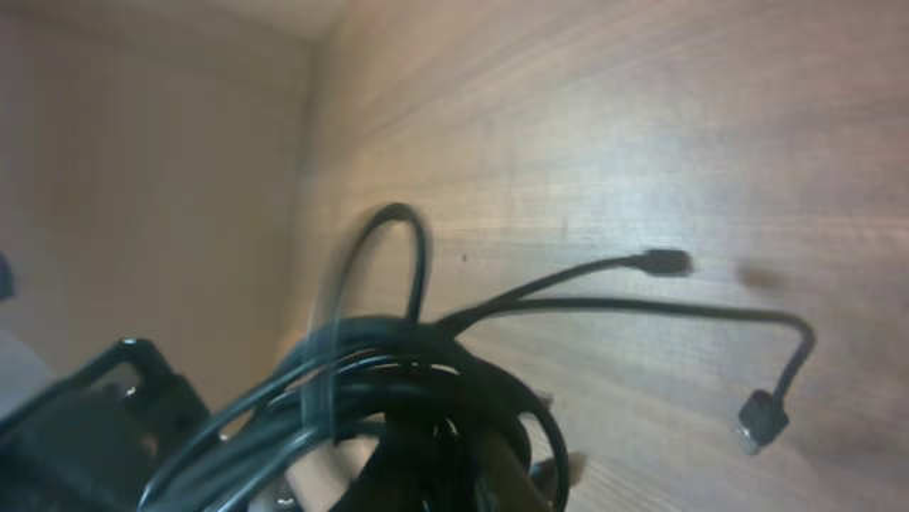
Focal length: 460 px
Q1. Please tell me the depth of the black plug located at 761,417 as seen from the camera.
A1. Roughly 19.7 centimeters.

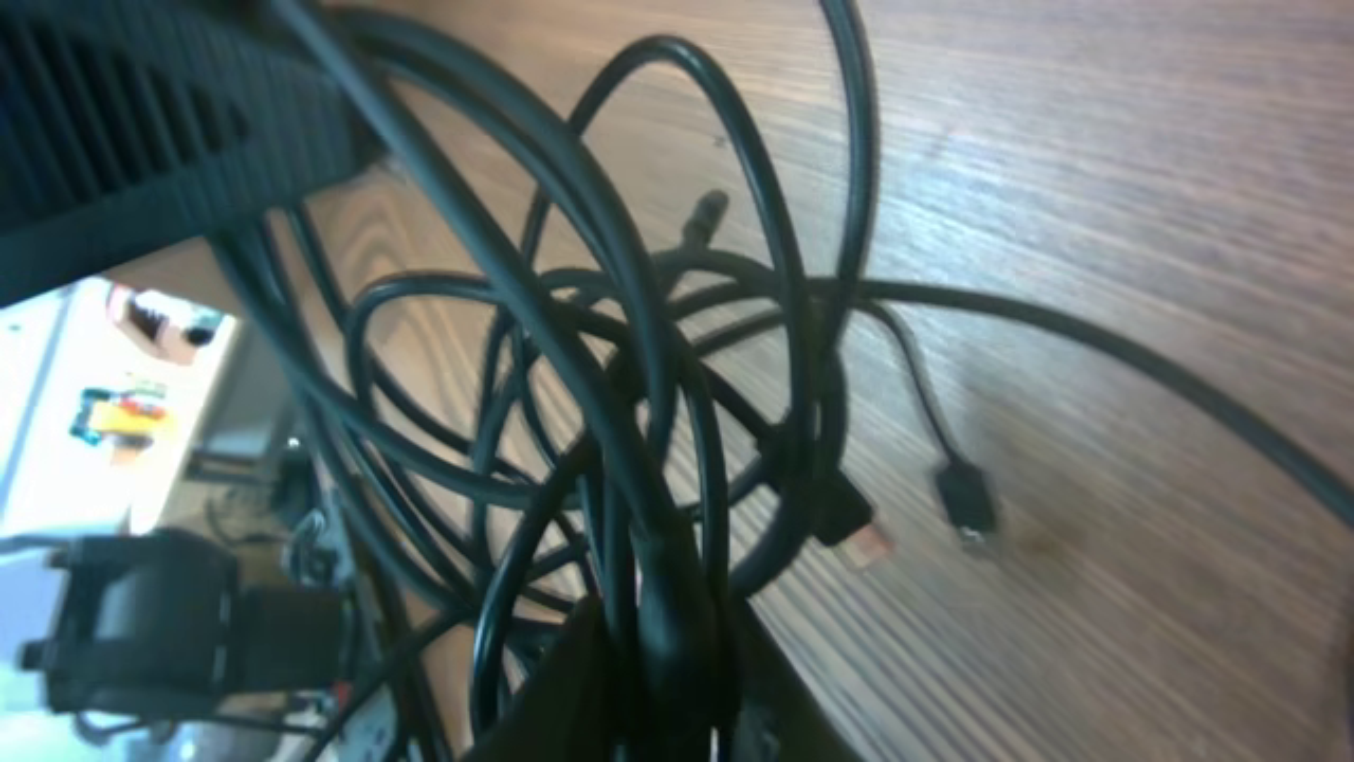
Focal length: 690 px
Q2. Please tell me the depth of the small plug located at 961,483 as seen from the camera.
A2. Roughly 19.8 centimeters.

